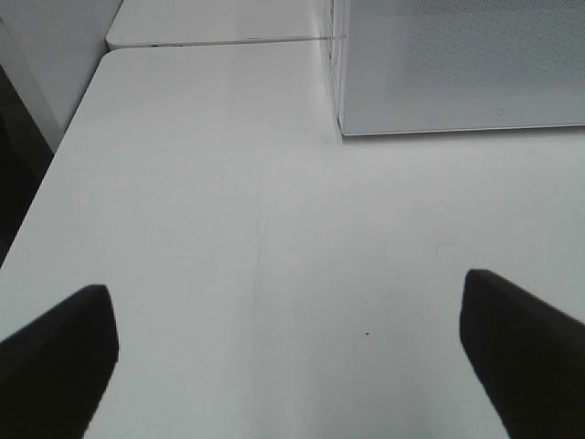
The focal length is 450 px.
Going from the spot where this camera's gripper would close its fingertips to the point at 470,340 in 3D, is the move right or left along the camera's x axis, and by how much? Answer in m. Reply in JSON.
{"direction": "right", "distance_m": 0.046}

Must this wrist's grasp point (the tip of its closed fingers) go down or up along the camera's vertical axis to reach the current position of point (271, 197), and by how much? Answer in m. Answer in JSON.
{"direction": "up", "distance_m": 0.034}

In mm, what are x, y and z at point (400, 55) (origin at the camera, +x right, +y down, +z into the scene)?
(110, -144, 452)

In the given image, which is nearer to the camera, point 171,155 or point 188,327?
point 188,327

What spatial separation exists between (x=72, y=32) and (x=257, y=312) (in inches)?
18.90

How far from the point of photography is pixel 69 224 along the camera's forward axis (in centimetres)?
48.0

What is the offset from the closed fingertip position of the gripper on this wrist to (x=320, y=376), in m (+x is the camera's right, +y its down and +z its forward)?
(0.024, 0.109, 0.240)

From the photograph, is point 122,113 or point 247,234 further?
point 122,113

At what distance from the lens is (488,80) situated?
1.565 ft

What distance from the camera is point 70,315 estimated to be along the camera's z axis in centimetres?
9.9

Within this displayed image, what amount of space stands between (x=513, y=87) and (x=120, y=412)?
48.3 cm

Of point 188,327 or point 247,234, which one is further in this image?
point 247,234

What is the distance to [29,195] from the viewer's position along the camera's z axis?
0.589m

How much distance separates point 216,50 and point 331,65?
190 mm

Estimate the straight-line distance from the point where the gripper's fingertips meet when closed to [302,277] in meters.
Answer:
0.305

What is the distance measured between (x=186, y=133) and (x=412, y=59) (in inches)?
11.23

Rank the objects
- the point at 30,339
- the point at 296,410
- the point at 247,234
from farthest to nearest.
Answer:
the point at 247,234 > the point at 296,410 > the point at 30,339

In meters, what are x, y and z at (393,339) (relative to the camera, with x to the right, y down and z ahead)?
(0.086, 0.117, 0.378)

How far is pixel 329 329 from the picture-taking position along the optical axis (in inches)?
15.22

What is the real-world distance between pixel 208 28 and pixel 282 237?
17.68 inches

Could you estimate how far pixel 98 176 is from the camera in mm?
527

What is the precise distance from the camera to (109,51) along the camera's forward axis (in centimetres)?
73.6

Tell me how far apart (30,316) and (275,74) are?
0.429 meters

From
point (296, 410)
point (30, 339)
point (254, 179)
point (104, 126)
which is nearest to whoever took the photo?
point (30, 339)

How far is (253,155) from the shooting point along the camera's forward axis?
53.8 centimetres

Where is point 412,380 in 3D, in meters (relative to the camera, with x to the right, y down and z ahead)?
(0.095, 0.141, 0.356)

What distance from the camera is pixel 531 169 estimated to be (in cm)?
49.9
